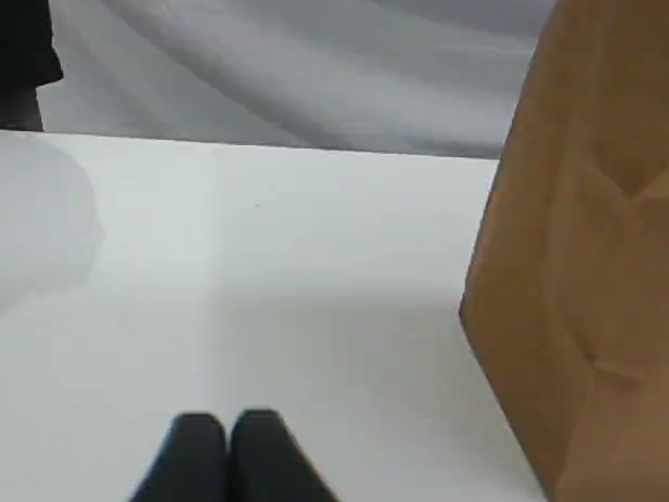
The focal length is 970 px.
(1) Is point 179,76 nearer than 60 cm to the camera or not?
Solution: Nope
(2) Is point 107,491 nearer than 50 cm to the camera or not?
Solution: Yep
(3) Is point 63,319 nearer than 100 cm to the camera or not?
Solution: Yep
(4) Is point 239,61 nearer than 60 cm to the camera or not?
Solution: Nope
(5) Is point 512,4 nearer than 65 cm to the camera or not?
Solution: Nope
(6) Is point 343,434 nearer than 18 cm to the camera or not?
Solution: Nope
